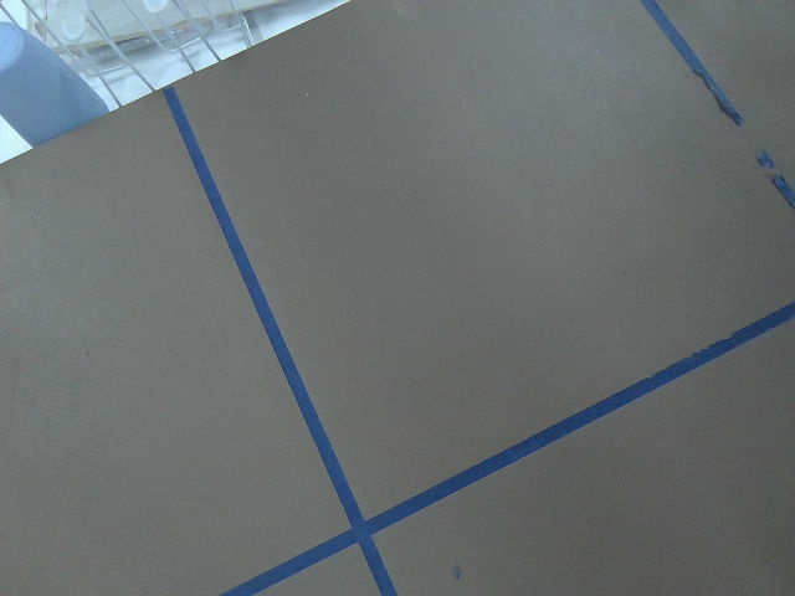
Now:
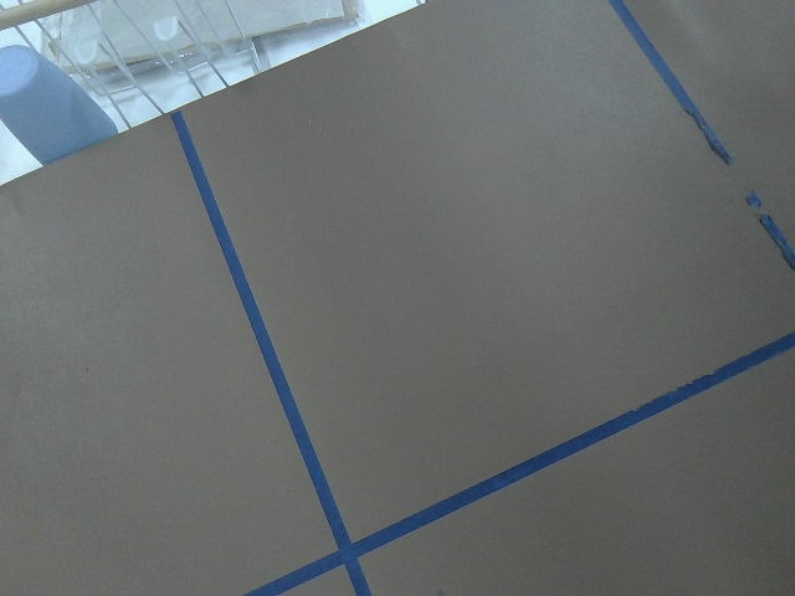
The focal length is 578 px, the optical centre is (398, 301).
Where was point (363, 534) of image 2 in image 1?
[376, 511]
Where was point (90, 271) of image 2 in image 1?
[86, 254]
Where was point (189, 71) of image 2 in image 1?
[181, 48]
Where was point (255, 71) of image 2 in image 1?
[247, 44]
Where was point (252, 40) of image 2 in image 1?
[244, 14]
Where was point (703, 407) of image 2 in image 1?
[720, 373]
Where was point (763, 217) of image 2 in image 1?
[776, 178]
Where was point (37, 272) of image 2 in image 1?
[32, 257]
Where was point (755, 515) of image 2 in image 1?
[777, 480]
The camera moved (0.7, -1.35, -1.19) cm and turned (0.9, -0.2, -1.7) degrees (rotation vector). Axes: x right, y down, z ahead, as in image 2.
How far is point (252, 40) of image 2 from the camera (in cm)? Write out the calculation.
In image 1: (244, 14)
Lens distortion: small
With the camera's turn undone = (244, 14) rotated by (-0.9, 0.2, 1.7) degrees = (256, 21)
Shift in y = 21 − 40 = -19 px
Pixels from centre = 21 − 301 = -280 px
Depth = (focal length × move down − pixels from centre × move ahead) / shift = (578 × (-1.35) − (-280) × (-1.19)) / (-19) = (-780.3 − 333.2) / (-19) = -1113.5 / (-19) = 58.6 cm
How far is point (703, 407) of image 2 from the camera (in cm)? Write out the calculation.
In image 1: (720, 373)
Lens distortion: small
With the camera's turn undone = (720, 373) rotated by (-0.9, 0.2, 1.7) degrees = (721, 392)
Shift in x = 721 − 703 = 18 px
Pixels from centre = 721 − 398 = 323 px
Depth = (focal length × move right − pixels from centre × move ahead) / shift = (578 × 0.7 − 323 × (-1.19)) / 18 = (404.6 − (-384.37)) / 18 = 788.97 / 18 = 43.8 cm
